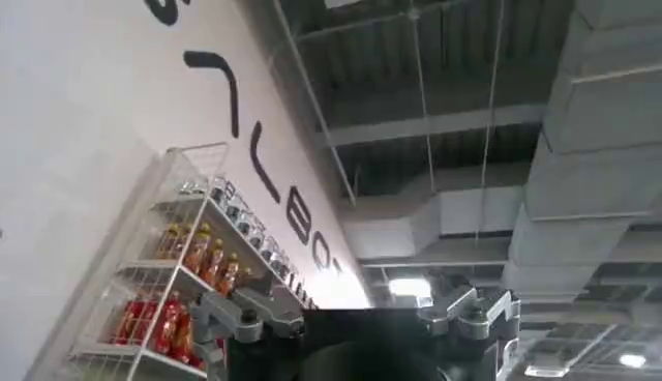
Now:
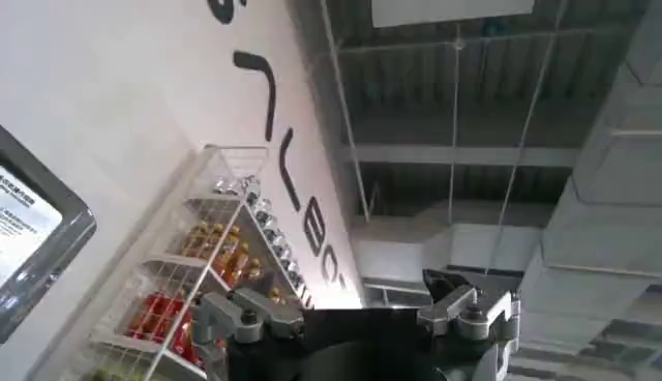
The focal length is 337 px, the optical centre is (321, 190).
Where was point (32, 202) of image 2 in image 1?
out of view
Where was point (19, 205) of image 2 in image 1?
out of view
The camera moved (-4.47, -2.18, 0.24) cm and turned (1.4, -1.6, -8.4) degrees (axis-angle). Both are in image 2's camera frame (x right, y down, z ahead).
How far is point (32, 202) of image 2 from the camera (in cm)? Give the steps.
Same point in image 1: out of view, so can't triangulate
Depth ≈ 21.6 cm
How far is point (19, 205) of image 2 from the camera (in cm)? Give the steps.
Same point in image 1: out of view, so can't triangulate
Depth ≈ 21.0 cm
